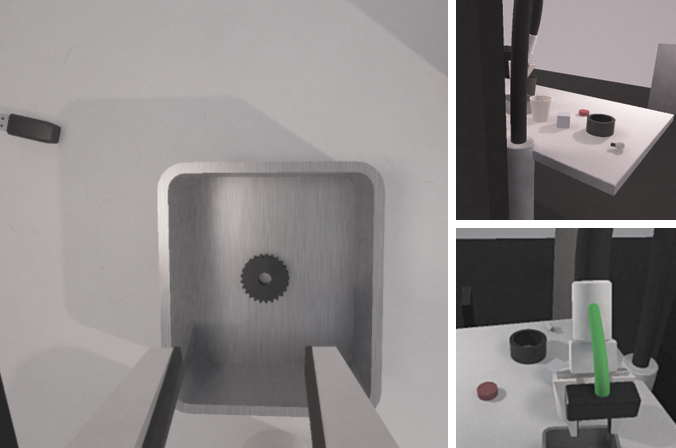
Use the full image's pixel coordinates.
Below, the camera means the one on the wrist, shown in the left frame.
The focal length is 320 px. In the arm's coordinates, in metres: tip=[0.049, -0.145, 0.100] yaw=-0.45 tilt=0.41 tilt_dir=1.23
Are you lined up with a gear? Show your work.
Gear: pixel (259, 286)
Going straight down, the gripper lands at: (265, 273)
Gap right in the picture ≈ -0.003 m
Gap up in the picture ≈ -0.007 m
Picture right, in the arm's axes = (cos(yaw), sin(yaw)) = (cos(-0.45), sin(-0.45)) = (0.900, -0.435)
Picture up, in the arm's axes = (-sin(yaw), cos(yaw)) = (0.435, 0.900)
Move = gap right · picture right + gap up · picture up = -0.003 · (0.900, -0.435) + (-0.007) · (0.435, 0.900) = (-0.006, -0.005) m
Goal = tip + move = (0.049, -0.145) + (-0.006, -0.005) = (0.043, -0.150) m
Length of the move = √((-0.006)² + (-0.005)²) = 0.008 m
Lined up (within 0.02 m)? 0.008 < 0.02, so yes
